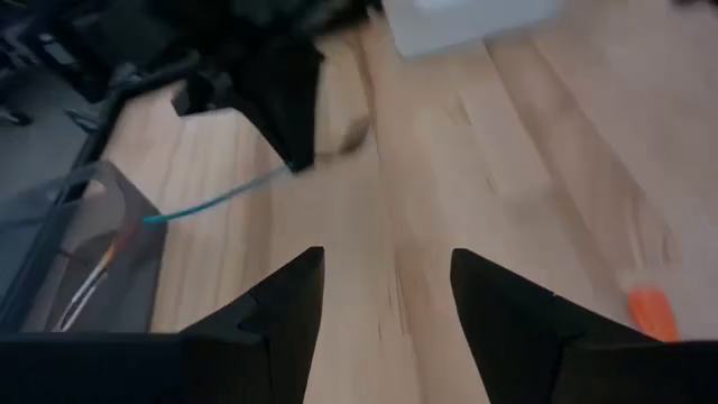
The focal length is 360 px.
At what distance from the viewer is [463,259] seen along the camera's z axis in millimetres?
99

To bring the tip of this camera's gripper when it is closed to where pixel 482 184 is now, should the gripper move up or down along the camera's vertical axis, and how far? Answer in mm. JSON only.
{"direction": "up", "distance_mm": 36}

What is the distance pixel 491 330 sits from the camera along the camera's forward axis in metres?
0.082

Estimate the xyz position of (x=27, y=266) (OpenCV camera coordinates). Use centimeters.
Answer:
(-35.6, 6.5, 38.3)

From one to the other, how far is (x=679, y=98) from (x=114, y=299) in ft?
1.665

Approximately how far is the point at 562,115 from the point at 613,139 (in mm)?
47

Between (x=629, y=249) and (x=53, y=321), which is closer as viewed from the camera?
(x=629, y=249)

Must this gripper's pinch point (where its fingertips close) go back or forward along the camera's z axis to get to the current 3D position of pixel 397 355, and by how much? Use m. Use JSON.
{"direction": "forward", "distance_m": 0.136}

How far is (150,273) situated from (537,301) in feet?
1.205

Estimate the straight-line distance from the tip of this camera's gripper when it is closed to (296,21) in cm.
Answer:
17.3

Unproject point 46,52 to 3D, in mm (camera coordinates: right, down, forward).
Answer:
(-2036, -990, 2326)

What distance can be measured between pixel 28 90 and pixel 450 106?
13.578ft

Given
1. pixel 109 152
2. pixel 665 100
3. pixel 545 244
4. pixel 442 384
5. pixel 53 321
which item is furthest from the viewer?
pixel 109 152

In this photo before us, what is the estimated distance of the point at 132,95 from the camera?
22.87 inches

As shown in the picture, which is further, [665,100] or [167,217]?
[167,217]

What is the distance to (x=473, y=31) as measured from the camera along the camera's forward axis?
1.304 ft

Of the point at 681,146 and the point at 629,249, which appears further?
the point at 681,146

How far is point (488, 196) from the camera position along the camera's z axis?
11.61 inches

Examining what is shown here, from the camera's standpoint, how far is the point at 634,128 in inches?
11.48

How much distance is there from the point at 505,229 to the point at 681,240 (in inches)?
4.26

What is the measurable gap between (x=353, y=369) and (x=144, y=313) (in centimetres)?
20.2

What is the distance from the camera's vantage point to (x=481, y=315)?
0.086 m

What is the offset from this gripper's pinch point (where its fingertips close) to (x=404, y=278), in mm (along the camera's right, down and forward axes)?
(23, 37, 166)

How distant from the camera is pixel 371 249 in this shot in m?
0.298

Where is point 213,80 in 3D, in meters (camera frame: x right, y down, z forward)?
(-0.103, -0.087, 0.252)

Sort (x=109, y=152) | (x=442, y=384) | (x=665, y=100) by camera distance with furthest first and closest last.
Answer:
(x=109, y=152), (x=665, y=100), (x=442, y=384)

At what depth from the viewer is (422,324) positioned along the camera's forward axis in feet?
0.829
